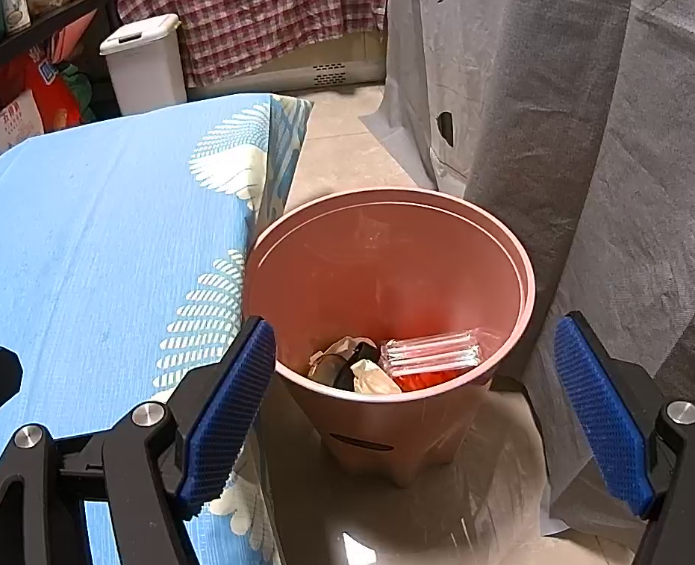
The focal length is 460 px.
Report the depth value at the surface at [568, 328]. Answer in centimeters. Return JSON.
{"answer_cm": 10.5}
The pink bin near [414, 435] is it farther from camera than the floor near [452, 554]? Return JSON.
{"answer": false}
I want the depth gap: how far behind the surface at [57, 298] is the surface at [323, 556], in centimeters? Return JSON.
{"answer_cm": 15.2}
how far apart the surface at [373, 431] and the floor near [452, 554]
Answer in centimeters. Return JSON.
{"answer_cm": 26.6}
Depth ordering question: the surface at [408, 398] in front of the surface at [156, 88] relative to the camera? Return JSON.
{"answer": true}
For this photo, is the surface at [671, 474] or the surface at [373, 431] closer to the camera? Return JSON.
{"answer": "surface at [671, 474]"}
